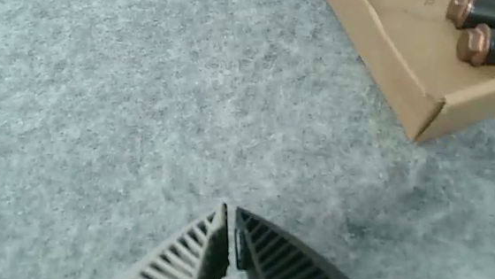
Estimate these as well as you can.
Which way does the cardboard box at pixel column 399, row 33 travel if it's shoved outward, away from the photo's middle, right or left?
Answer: right
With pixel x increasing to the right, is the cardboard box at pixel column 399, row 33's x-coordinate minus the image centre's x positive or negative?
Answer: positive
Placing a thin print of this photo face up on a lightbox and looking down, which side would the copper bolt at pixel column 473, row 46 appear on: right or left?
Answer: right
